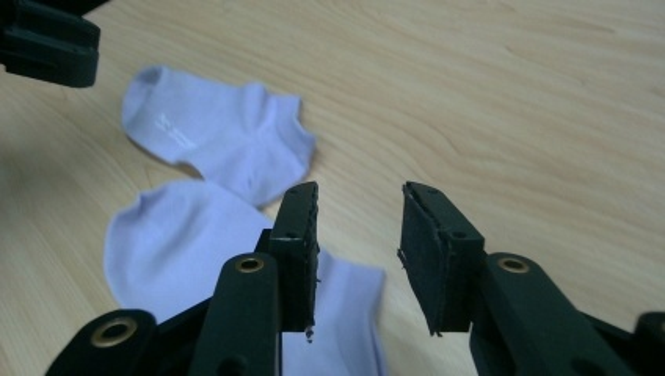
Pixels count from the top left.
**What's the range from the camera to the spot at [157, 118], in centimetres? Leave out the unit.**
24.9

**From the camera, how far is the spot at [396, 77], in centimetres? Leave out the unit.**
25.3

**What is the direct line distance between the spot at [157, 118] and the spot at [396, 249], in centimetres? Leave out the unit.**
19.5

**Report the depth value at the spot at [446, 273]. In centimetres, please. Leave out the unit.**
7.4

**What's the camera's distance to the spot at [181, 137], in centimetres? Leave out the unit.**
24.2

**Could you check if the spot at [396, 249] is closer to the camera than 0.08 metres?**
no

